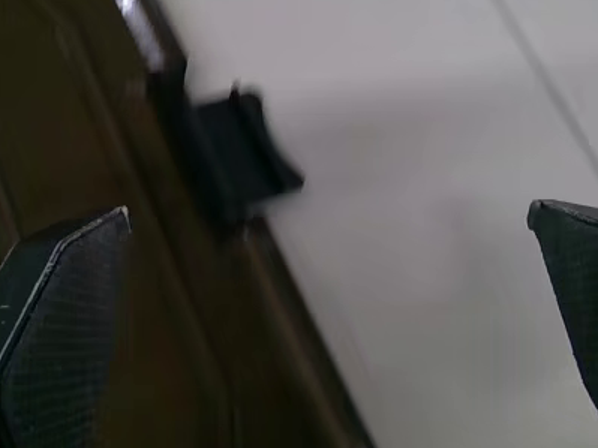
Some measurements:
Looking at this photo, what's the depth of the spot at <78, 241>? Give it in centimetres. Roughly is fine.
approximately 8 centimetres
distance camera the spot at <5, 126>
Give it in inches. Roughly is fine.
approximately 5 inches
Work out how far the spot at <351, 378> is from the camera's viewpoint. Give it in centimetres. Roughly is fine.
approximately 14 centimetres
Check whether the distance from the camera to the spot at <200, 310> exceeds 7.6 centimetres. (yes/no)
yes
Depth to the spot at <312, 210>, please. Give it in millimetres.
approximately 154 millimetres
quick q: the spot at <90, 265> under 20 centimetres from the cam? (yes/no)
yes
